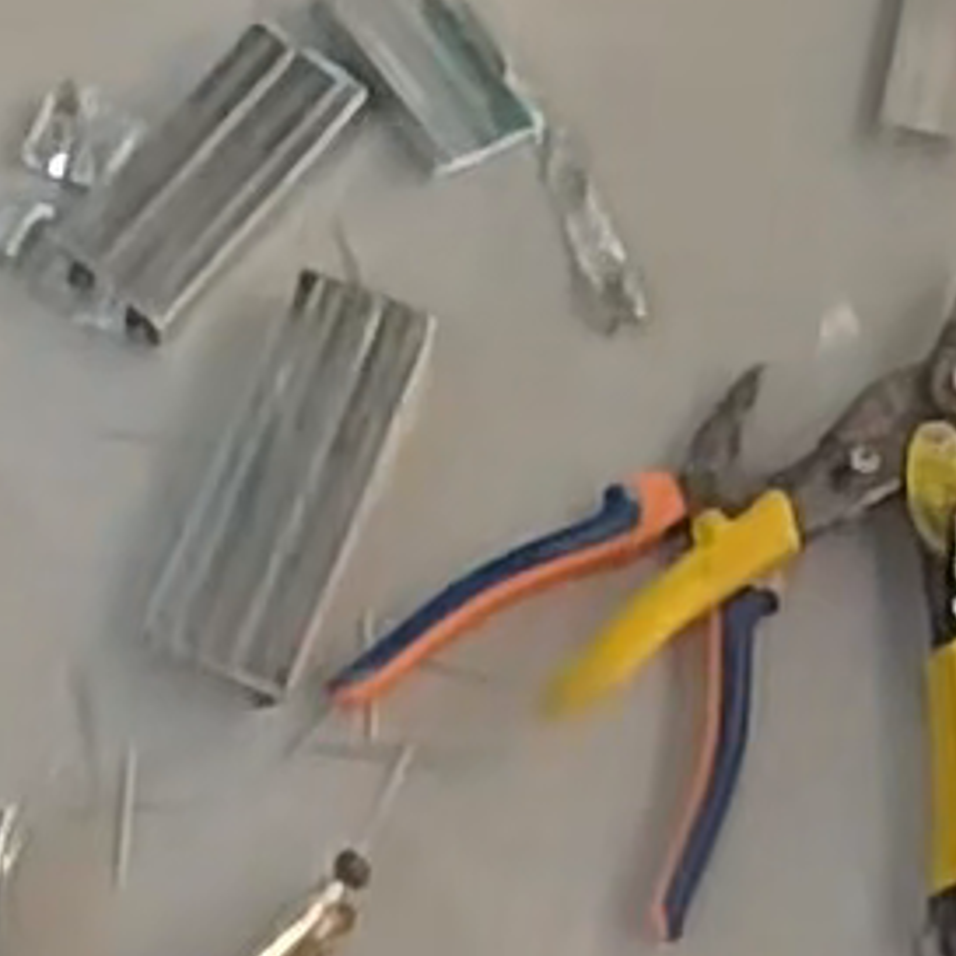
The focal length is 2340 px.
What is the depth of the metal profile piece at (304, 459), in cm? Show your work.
Endpoints: (368, 285), (205, 673)
Physical size ~ 13.7 cm
Size in pixels = sqrt((368 - 205)**2 + (673 - 285)**2) = 421 px
Distance = focal length * physical size / size in pixels = 2340 * 13.7 / 421 = 76.1 cm
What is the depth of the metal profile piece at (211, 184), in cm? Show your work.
Endpoints: (320, 52), (89, 304)
Physical size ~ 11.9 cm
Size in pixels = sqrt((320 - 89)**2 + (304 - 52)**2) = 342 px
Distance = focal length * physical size / size in pixels = 2340 * 11.9 / 342 = 81.4 cm
